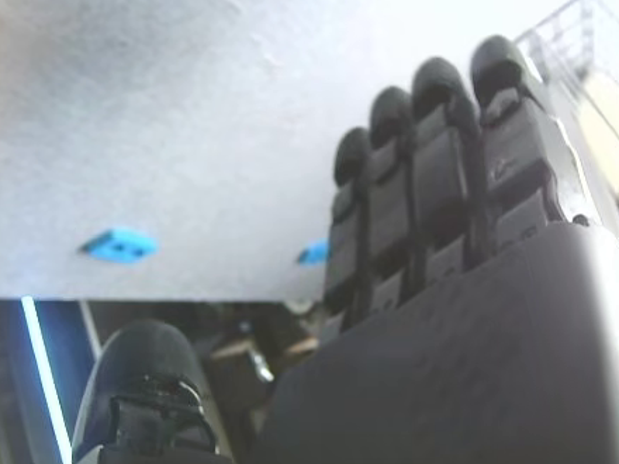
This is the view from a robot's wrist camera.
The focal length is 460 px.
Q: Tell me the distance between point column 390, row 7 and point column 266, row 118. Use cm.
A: 9.8 centimetres
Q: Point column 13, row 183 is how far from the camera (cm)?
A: 26.4 centimetres
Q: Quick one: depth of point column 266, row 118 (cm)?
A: 29.4 centimetres
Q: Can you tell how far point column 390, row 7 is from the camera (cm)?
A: 24.6 centimetres
